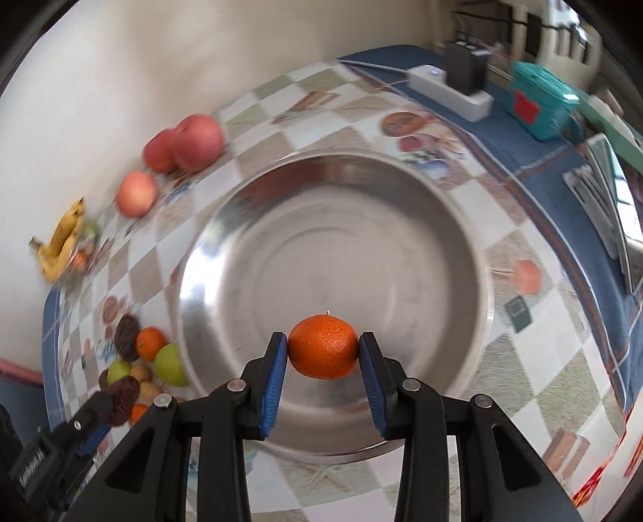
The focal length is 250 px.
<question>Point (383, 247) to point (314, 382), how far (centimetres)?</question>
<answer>11.7 cm</answer>
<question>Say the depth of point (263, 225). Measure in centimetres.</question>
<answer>22.3 cm</answer>
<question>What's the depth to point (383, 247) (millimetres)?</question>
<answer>191 mm</answer>
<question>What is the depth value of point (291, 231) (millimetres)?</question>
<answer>216 mm</answer>
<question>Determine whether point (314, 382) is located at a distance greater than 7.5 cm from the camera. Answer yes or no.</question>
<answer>yes</answer>
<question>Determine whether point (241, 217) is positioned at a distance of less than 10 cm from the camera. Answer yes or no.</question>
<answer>no</answer>
